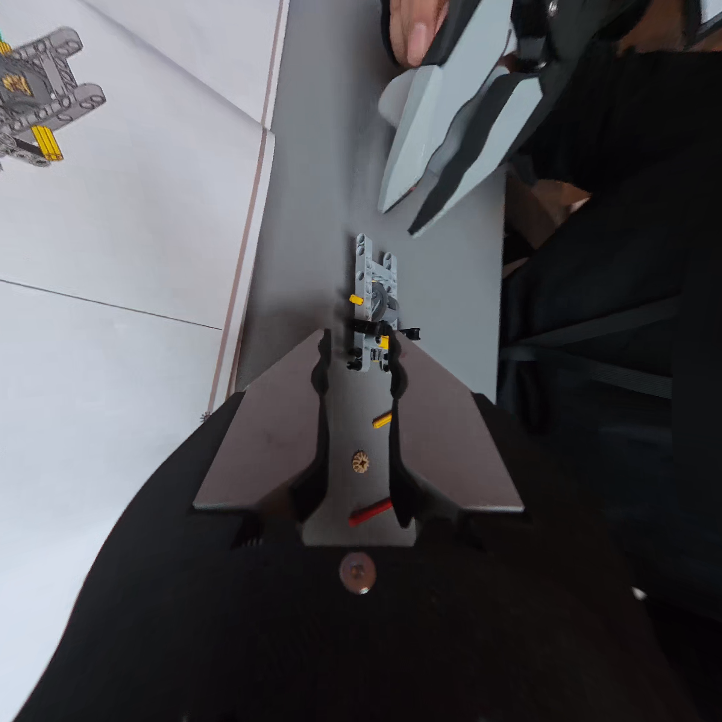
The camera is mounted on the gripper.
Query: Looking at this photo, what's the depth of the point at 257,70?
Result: Close to 0.173 m.
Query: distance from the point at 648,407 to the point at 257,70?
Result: It comes to 0.367 m.
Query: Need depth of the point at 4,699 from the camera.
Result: Depth: 0.096 m.
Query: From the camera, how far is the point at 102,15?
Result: Looks like 0.122 m.
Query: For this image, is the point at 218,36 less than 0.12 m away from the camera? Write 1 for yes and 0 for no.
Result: 0
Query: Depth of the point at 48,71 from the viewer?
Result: That's 0.111 m.
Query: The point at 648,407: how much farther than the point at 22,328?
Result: 0.144 m behind.
